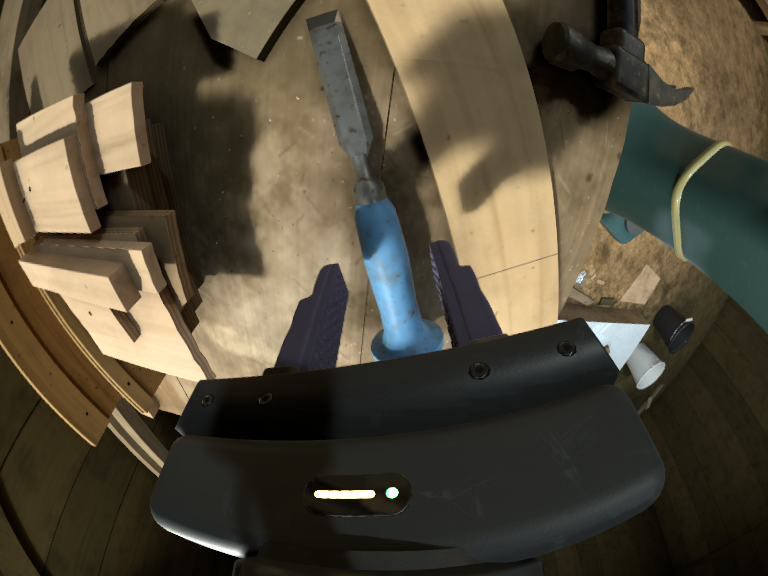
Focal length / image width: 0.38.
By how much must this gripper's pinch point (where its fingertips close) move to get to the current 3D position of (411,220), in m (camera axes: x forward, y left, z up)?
(0.029, -0.016, 0.033)

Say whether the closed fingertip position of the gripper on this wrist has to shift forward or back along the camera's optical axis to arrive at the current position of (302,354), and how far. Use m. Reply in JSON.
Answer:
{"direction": "back", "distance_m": 0.058}

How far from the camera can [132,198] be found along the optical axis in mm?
114

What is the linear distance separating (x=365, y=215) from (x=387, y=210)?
0.012 meters

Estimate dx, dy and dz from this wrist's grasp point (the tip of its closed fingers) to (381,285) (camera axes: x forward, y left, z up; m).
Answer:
(0.018, 0.003, -0.009)

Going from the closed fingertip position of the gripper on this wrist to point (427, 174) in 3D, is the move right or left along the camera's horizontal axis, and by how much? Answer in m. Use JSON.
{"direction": "right", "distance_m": 0.024}

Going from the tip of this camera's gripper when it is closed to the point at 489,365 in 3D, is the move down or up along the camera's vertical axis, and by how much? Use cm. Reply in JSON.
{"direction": "down", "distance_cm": 2.7}

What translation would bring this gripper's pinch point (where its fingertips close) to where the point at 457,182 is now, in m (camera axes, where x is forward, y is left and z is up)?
(0.006, -0.041, 0.051)

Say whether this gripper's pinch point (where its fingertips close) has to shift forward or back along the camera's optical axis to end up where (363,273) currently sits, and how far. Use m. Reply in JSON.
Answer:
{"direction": "forward", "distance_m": 0.050}

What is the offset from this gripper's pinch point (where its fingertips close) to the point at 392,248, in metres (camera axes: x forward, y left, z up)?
(0.008, -0.003, 0.012)

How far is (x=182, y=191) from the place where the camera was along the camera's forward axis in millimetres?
166

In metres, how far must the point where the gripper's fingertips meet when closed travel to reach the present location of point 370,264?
0.017

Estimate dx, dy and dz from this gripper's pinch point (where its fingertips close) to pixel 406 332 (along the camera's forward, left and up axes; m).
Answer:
(0.031, -0.013, -0.038)

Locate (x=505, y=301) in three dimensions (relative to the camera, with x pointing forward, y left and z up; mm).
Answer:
(204, -90, -10)

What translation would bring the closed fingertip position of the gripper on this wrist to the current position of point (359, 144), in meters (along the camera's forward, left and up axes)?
(-0.009, 0.015, 0.066)

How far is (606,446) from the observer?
0.111 ft

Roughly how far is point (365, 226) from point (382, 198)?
1.8cm

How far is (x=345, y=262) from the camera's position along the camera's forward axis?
19.8cm

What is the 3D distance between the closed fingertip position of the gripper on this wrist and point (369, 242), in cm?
1.9

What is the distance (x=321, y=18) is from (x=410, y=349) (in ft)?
0.686
